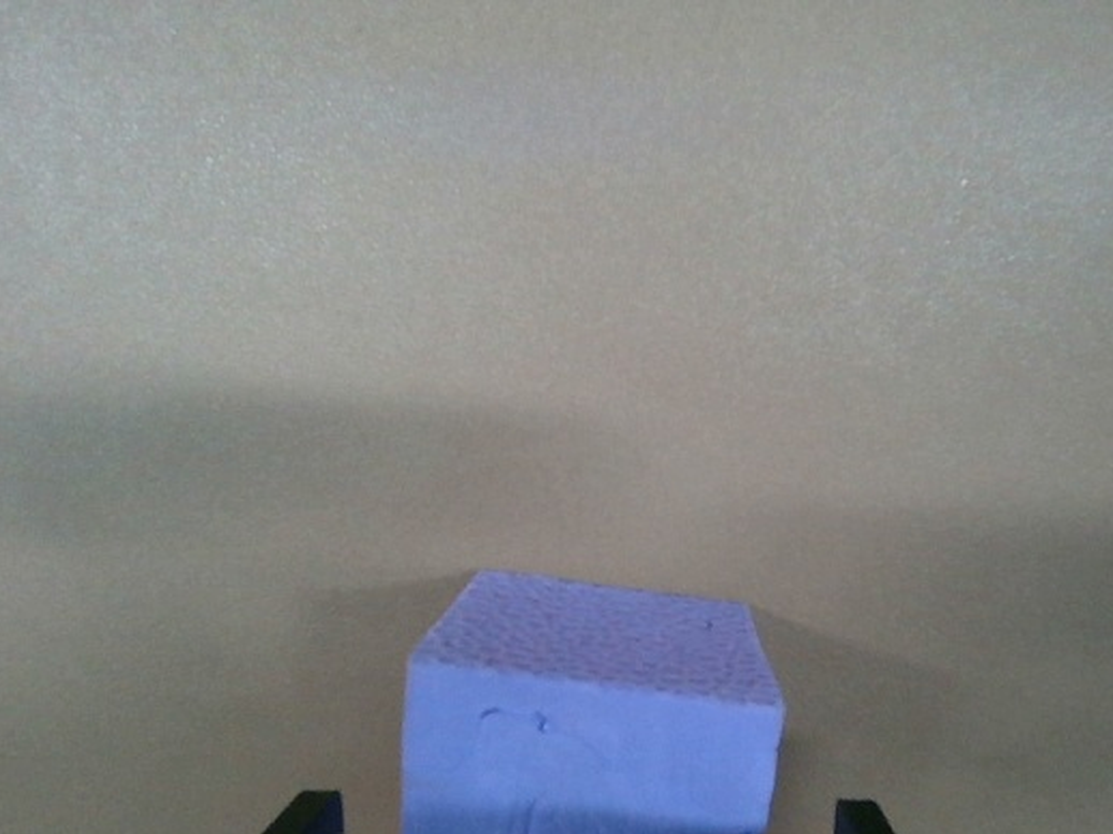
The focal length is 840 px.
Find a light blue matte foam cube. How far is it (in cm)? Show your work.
Location: (589, 742)
Edge pixels: (404, 787), (763, 822)
Apparent span = √((763 − 404)² + (822 − 787)²) = 361 px
Physical span ≈ 5.5 cm
Depth = focal length × physical span ÷ apparent span = 840 × 5.5 ÷ 361 = 12.8 cm
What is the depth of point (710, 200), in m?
0.163
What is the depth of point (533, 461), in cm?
17.3
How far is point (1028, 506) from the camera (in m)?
0.174
